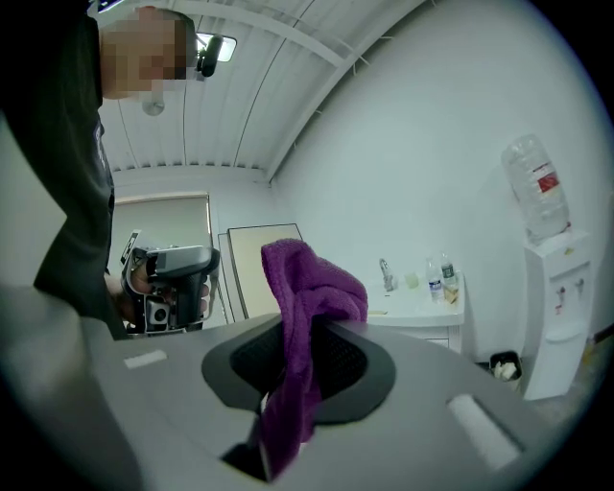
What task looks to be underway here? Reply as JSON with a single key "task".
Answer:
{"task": "handling a purple cloth with a gripper"}
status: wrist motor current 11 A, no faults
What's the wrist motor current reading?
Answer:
11 A
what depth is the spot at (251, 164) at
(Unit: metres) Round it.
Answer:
2.1 m
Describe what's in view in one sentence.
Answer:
A gripper holds a purple cloth in a white room, with a person holding a handheld device on the left and a water dispenser and a white table with bottles on the right.
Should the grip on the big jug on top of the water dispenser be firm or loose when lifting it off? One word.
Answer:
Firm
